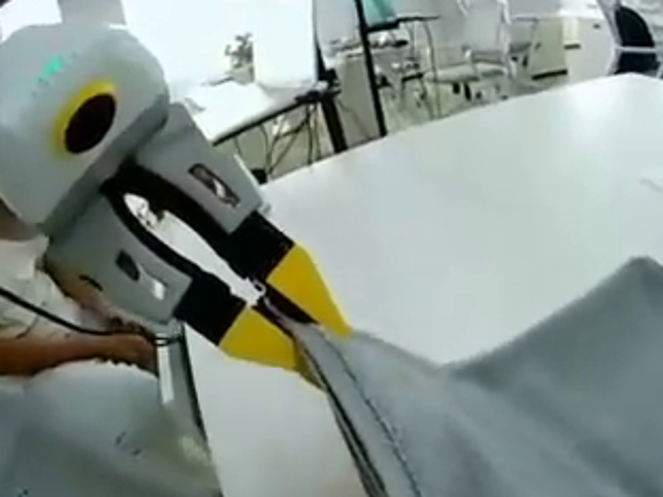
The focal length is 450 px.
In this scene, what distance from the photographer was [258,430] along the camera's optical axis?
1.065 feet

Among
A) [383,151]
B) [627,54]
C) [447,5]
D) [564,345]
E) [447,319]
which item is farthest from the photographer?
[447,5]

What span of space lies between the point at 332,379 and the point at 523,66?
13.621 feet

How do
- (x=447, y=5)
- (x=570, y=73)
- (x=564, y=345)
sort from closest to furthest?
(x=564, y=345) → (x=570, y=73) → (x=447, y=5)

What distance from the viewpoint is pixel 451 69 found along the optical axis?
310.9cm

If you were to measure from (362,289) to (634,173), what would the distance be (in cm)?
39.7

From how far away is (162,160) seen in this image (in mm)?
182

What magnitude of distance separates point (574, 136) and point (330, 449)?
0.615 m

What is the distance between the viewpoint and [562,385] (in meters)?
0.259

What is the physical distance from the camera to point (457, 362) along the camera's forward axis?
0.317 meters

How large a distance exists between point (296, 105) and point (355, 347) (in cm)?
71.8

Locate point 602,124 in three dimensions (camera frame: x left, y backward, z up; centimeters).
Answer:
(-45.7, -66.7, 23.7)

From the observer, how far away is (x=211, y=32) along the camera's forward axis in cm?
394.2

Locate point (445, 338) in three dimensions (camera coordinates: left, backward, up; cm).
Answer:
(-9.1, -34.7, -7.2)

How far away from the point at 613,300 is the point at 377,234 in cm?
28.0

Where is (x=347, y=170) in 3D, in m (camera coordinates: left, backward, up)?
(-0.024, -0.731, 0.127)

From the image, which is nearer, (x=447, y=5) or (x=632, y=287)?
(x=632, y=287)

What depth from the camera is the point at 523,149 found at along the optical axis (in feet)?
2.075

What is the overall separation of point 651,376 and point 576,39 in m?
4.330

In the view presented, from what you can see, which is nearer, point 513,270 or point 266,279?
point 266,279

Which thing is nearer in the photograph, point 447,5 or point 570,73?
point 570,73

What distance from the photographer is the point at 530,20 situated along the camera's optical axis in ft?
11.178

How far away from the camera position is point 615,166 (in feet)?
1.717
